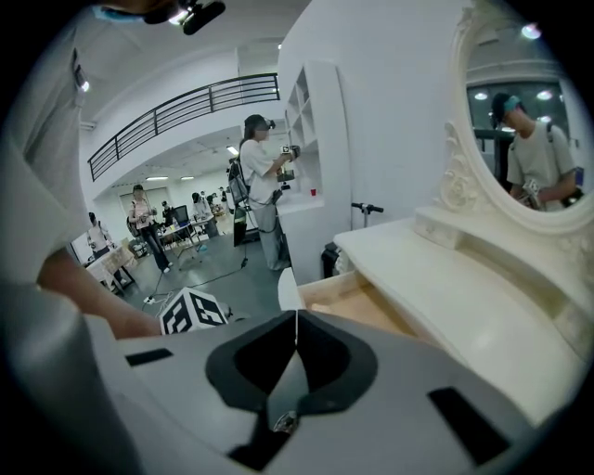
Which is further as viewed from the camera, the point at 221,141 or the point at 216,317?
the point at 221,141

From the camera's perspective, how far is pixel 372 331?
6.5 centimetres

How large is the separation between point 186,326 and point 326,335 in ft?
0.473

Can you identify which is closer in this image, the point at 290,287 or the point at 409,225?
the point at 290,287

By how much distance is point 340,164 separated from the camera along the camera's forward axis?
958 millimetres

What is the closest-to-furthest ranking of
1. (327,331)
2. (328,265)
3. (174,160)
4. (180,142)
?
(327,331) → (328,265) → (180,142) → (174,160)

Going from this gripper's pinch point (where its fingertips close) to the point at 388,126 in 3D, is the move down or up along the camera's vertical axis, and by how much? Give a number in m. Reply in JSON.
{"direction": "up", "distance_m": 0.634}

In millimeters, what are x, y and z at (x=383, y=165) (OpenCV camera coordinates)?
(484, -413, 671)

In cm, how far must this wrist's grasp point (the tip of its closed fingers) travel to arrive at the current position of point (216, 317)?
11.3

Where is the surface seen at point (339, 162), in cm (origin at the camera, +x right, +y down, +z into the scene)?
(30.7, -56.4, 95.1)

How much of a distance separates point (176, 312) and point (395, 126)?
96.5 cm

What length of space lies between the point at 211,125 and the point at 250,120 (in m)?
2.288

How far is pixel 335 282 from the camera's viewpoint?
0.422 meters

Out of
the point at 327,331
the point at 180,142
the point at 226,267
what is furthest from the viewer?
the point at 180,142

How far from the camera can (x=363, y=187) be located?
2.960 ft

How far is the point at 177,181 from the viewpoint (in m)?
3.548

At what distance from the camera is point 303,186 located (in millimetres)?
1638

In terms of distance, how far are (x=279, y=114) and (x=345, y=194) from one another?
2747 millimetres

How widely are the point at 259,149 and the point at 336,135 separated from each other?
0.640 meters

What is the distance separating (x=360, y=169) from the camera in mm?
880

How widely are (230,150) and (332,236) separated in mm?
4092

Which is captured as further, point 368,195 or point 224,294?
point 224,294

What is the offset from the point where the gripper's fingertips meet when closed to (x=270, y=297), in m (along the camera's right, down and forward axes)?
(-0.273, 0.549, 1.264)

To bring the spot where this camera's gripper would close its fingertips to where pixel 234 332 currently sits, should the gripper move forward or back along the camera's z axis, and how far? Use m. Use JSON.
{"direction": "back", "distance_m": 0.042}

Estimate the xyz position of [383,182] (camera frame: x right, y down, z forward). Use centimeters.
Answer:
(49.5, -32.6, 70.9)

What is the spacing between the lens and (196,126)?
217.2cm

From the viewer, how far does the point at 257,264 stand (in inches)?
76.15
